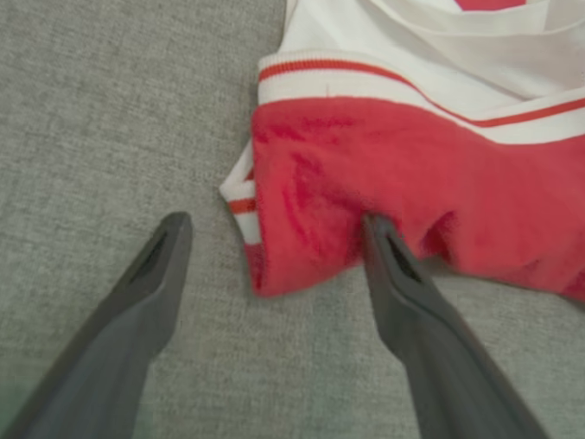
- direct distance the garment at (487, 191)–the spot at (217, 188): 8.1 cm
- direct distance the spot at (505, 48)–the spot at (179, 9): 11.7 cm
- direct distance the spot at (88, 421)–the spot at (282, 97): 8.6 cm
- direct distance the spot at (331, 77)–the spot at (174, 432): 9.6 cm
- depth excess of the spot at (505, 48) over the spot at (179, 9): 3.6 cm
